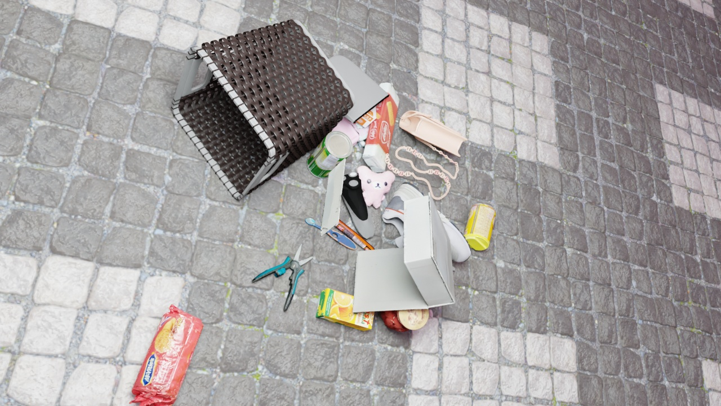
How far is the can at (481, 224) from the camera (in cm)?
131.6
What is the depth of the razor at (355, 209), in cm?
119.6
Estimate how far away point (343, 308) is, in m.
1.089
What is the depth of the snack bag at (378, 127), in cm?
128.4
